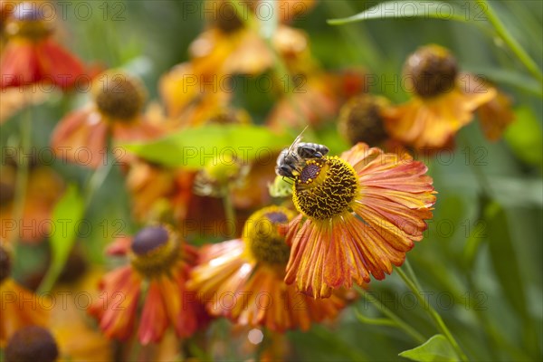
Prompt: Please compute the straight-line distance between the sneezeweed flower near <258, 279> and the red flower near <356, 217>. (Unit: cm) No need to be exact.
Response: ~4cm

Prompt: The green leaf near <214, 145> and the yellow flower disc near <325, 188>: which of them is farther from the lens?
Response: the green leaf

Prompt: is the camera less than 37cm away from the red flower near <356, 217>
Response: yes

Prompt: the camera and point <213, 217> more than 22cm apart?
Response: yes

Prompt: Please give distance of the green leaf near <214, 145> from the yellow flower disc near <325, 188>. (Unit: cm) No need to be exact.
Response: ~5cm

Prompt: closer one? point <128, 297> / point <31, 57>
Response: point <128, 297>

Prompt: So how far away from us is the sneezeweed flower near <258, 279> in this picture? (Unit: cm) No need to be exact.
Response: ~31cm

